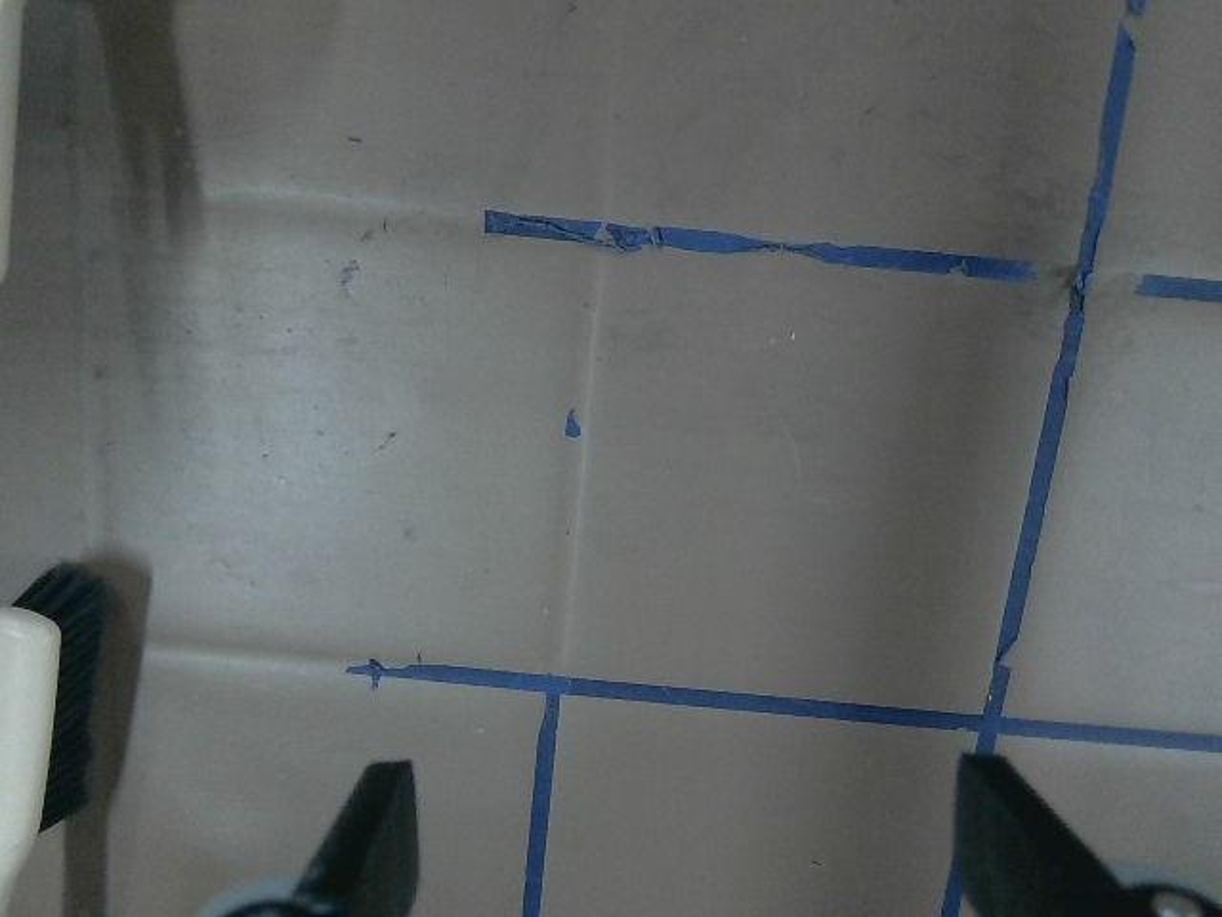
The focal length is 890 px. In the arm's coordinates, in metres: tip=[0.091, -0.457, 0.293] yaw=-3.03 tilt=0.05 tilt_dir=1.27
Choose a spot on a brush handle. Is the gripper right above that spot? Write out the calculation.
Brush handle: pixel (27, 635)
Where the gripper would land: (650, 481)
Error right in the picture ≈ -0.300 m
Error up in the picture ≈ -0.059 m
Picture right, in the arm's axes = (cos(yaw), sin(yaw)) = (cos(-3.03), sin(-3.03)) = (-0.994, -0.111)
Picture up, in the arm's axes = (-sin(yaw), cos(yaw)) = (0.111, -0.994)
Move = error right × picture right + error up × picture up = -0.300 × (-0.994, -0.111) + (-0.059) × (0.111, -0.994) = (0.292, 0.092) m
Target = tip + move = (0.091, -0.457) + (0.292, 0.092) = (0.383, -0.365) m
Distance to move = √(0.292² + 0.092²) = 0.306 m
Lined up (within 0.02 m)? 0.306 ≥ 0.02, so no
